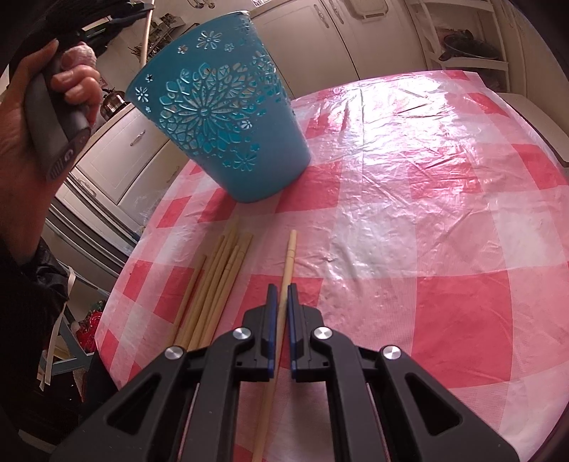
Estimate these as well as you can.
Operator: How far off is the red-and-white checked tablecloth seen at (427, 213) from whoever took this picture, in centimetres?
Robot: About 11.4 cm.
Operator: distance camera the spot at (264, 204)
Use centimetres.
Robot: Roughly 19.9 cm.
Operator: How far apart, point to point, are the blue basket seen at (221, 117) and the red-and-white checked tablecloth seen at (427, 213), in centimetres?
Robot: My estimate is 15.4 cm.
